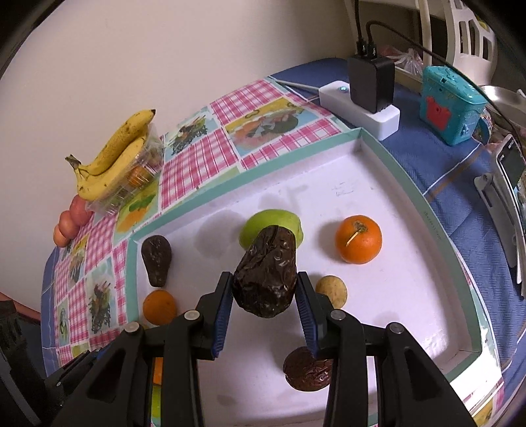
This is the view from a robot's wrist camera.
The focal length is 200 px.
Set the gripper width for the dark wrinkled avocado near (267, 271): how wide is it? No need to be exact. Tell me briefly. -> Around 3 cm, I'd say.
What length does the dark wrinkled avocado near (267, 271) have? No need to be exact. Answer in a sentence. -> It's 6 cm long.
Which object, the dark wrinkled avocado near (267, 271) or the black charger near (365, 95), has more distance to the camera? Answer in a sentence. -> My answer is the black charger.
What depth does the camera see the dark round fruit near (307, 370) at? No need to be exact. Tell me briefly. -> 10 cm.
